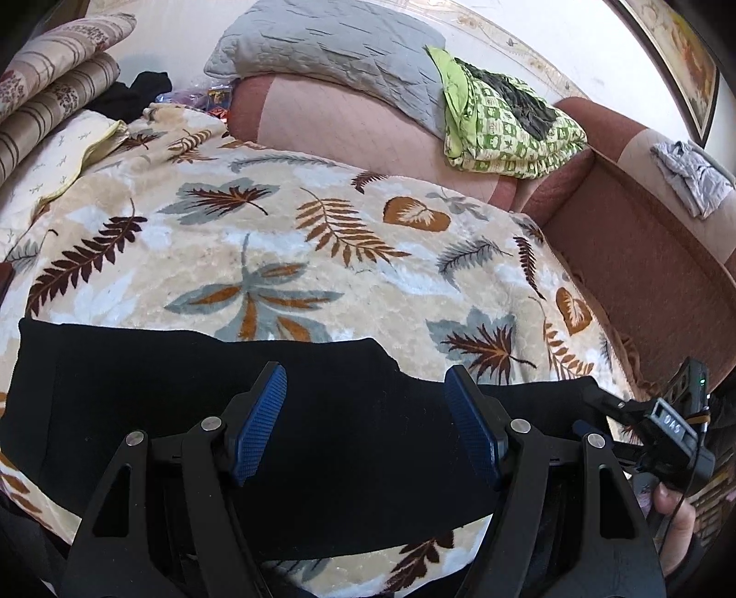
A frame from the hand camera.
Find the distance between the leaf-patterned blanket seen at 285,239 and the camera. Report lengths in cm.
30.8
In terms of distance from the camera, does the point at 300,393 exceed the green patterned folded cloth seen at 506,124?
No.
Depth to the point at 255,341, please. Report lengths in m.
0.198
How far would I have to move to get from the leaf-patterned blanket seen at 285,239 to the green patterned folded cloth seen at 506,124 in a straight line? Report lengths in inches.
23.0
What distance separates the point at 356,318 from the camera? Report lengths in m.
0.266
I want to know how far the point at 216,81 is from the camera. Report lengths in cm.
44.6
